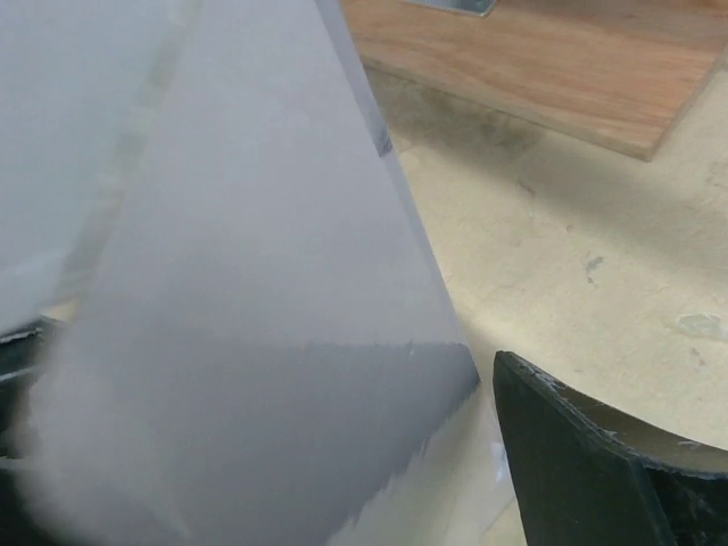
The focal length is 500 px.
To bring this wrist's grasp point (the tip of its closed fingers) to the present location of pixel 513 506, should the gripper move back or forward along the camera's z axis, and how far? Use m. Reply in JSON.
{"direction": "forward", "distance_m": 0.094}

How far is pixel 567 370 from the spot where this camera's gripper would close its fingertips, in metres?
0.15

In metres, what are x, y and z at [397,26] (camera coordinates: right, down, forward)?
(0.030, -0.215, 0.431)

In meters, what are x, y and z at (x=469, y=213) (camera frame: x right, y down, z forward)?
(0.071, -0.040, 0.328)

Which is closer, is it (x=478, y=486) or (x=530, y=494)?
(x=530, y=494)

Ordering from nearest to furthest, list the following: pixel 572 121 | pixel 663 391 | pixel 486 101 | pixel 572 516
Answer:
1. pixel 572 516
2. pixel 663 391
3. pixel 572 121
4. pixel 486 101

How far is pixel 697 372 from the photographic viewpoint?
23.0cm

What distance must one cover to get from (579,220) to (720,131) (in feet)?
0.31

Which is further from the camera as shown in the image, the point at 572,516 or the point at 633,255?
the point at 633,255

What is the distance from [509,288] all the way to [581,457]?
0.718ft

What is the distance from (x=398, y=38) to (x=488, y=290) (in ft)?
0.82

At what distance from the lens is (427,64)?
0.40 metres

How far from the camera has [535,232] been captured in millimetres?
301

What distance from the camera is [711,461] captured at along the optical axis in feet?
0.23

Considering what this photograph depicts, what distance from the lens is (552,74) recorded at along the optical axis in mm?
333

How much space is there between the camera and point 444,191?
0.34 meters

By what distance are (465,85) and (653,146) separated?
0.469ft

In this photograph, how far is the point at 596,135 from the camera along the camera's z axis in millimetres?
301

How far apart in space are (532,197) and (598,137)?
5.3 cm

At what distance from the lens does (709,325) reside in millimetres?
236

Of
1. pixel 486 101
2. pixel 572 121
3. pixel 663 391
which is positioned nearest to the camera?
pixel 663 391

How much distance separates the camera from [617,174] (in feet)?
0.96

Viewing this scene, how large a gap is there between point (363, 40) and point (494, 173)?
20.2 cm

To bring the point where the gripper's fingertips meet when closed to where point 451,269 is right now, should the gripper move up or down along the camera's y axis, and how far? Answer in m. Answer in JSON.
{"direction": "up", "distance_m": 0.031}

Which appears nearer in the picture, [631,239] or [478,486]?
[478,486]

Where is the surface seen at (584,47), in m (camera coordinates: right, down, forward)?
(0.151, -0.154, 0.331)

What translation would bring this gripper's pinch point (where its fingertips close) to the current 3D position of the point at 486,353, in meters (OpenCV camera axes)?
(0.066, 0.018, 0.134)
